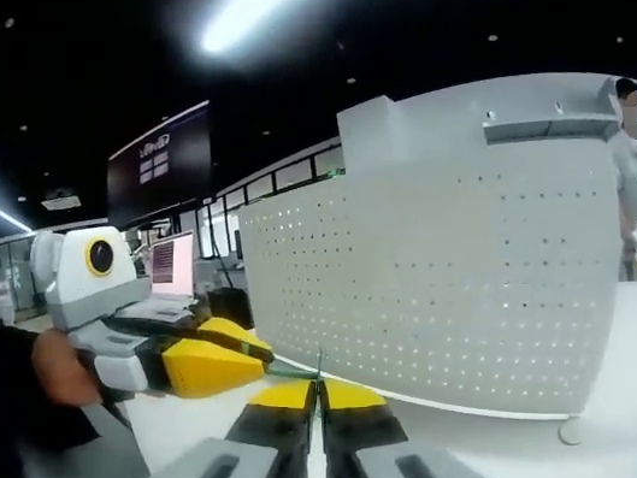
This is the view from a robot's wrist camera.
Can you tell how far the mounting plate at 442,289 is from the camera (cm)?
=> around 30.0 cm
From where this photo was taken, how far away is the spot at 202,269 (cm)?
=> around 439.6 cm
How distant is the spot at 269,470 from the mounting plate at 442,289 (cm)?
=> around 31.3 cm
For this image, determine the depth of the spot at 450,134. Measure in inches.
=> around 92.5 in
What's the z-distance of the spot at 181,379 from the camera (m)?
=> around 0.093 m
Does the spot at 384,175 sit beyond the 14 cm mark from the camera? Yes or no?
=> yes
